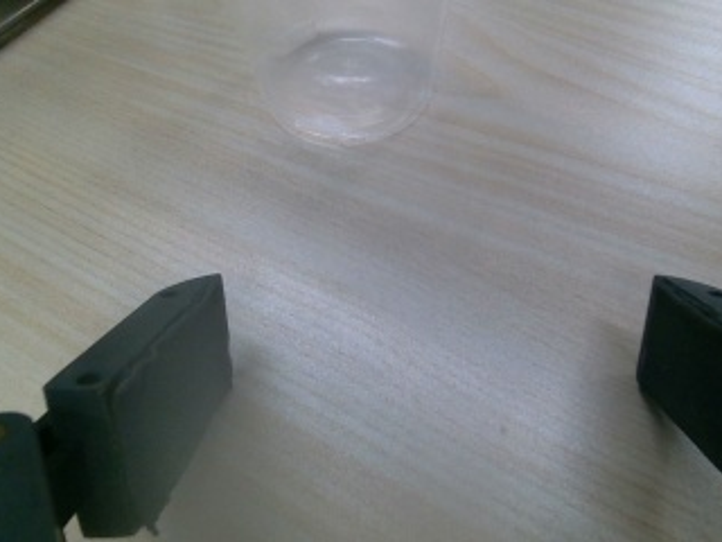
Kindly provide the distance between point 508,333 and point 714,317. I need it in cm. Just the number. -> 4.3
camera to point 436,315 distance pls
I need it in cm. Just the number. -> 11.1
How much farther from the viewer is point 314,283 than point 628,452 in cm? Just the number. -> 2.2
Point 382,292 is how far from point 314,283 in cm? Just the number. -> 1.6
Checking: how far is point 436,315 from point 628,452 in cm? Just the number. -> 4.8
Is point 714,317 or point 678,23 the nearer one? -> point 714,317
